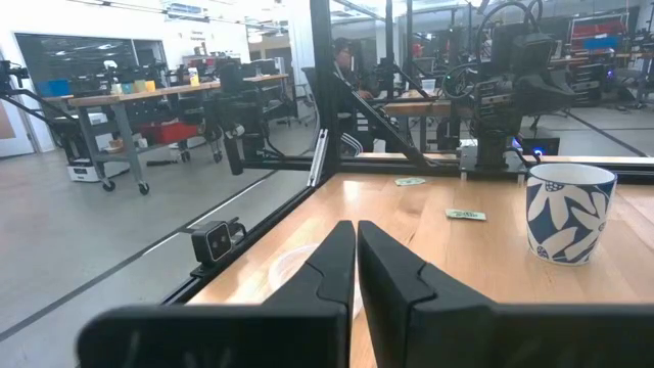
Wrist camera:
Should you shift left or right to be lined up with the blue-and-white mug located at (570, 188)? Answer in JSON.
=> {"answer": "right"}
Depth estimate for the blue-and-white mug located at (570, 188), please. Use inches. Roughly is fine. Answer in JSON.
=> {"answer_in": 14}
